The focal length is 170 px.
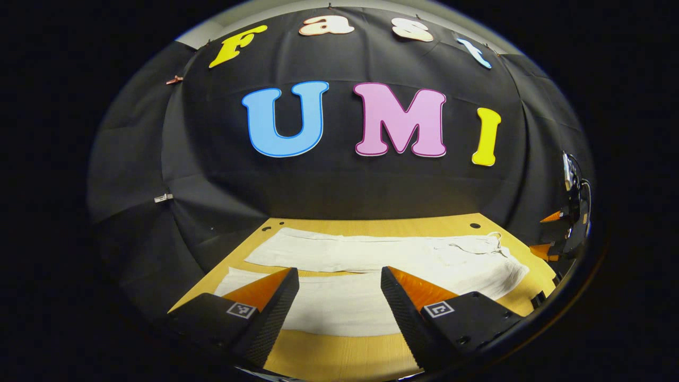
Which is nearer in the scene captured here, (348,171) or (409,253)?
(409,253)

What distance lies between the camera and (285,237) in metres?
0.61

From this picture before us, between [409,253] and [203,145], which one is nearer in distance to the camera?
[409,253]

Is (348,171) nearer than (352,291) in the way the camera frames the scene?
No

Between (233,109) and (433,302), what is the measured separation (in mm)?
802

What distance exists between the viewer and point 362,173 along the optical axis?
599 mm

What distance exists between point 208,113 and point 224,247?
0.76 m

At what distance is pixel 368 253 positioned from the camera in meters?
0.49

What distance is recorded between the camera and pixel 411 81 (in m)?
0.43

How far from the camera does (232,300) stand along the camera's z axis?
2.88 inches

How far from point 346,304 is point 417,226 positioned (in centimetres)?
47.6

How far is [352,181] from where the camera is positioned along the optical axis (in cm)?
61.9

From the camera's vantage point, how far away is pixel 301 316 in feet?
0.84

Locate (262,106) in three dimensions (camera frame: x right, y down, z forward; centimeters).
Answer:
(-28.3, -36.9, 50.2)

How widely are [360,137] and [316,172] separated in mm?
215

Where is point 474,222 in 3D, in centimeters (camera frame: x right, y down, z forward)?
(62.2, 14.3, 58.8)

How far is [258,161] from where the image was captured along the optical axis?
1.981 feet
